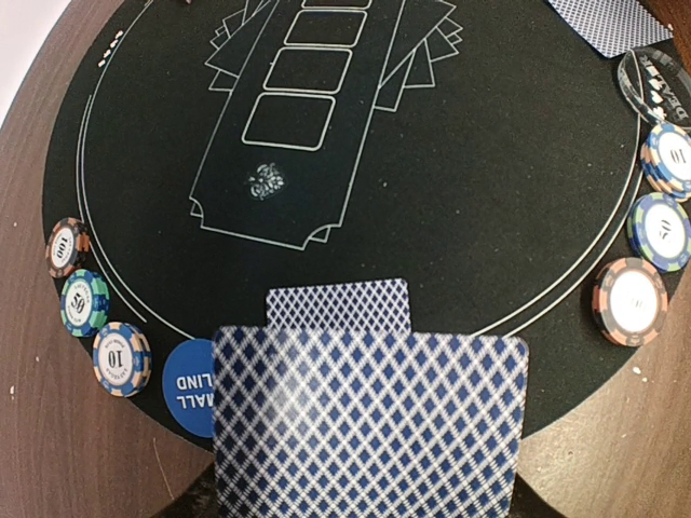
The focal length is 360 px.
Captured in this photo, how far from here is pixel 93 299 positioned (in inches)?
6.68

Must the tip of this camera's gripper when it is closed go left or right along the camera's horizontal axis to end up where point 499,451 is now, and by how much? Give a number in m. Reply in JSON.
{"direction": "right", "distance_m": 0.025}

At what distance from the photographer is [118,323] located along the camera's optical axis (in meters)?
0.164

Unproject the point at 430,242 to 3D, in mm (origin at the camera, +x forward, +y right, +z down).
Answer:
(156, 33, -12)

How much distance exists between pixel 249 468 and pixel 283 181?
0.451 feet

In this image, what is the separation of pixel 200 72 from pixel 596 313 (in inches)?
10.20

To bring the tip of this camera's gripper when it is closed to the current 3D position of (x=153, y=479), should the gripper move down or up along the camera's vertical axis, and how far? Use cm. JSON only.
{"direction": "down", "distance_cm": 6.5}

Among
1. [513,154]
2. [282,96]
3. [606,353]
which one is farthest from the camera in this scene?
[282,96]

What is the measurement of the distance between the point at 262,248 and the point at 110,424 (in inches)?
5.69

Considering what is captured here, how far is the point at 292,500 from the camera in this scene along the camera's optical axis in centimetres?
6.1

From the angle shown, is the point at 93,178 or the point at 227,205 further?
the point at 93,178

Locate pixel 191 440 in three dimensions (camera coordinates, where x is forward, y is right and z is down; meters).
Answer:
(0.157, -0.082, 0.086)

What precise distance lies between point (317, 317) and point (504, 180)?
0.105m

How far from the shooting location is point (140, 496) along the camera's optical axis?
0.524 ft

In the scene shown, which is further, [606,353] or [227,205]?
[227,205]

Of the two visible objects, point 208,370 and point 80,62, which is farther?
point 80,62

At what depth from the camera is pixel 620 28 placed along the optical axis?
0.156 metres

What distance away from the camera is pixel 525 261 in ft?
0.484

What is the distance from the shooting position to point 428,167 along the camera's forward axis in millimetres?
162

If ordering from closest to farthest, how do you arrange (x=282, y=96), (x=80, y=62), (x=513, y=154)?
(x=513, y=154), (x=282, y=96), (x=80, y=62)

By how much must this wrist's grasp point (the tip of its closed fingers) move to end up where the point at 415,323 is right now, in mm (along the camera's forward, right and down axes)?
(58, 24, -31)

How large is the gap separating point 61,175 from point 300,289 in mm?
220

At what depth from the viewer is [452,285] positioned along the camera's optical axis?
0.151 m

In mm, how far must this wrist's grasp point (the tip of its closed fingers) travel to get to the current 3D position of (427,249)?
93

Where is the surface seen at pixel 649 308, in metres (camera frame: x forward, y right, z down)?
(0.124, 0.131, 0.017)

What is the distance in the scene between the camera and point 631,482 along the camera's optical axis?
0.400 feet

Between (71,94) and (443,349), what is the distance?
35.2 centimetres
